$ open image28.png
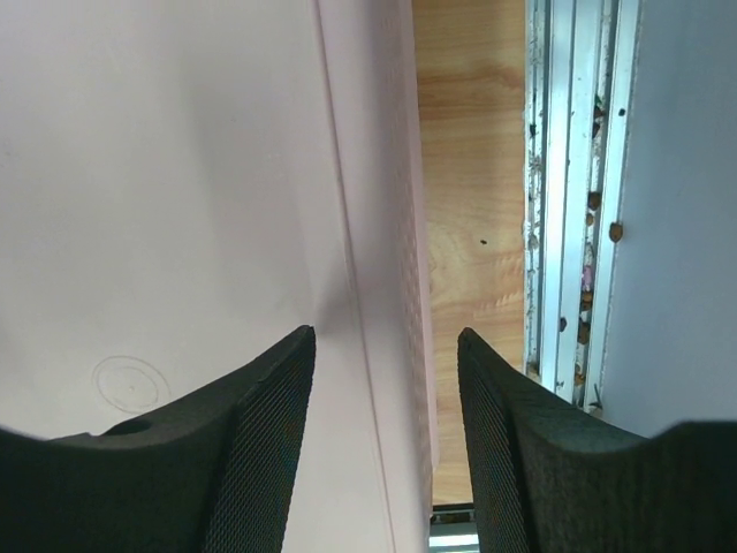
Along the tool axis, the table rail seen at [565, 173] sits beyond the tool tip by 13.1 cm.
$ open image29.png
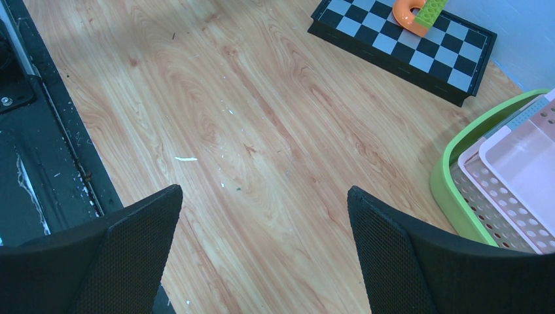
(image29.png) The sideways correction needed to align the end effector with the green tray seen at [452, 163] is 25.0 cm to the right.
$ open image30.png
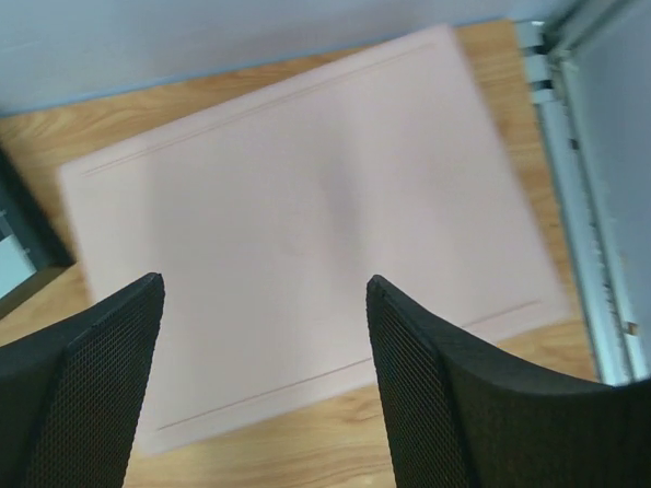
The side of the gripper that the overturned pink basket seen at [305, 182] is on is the right.
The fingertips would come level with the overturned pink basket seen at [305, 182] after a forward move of 12.1 cm.
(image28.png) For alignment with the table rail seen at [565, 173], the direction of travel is right.
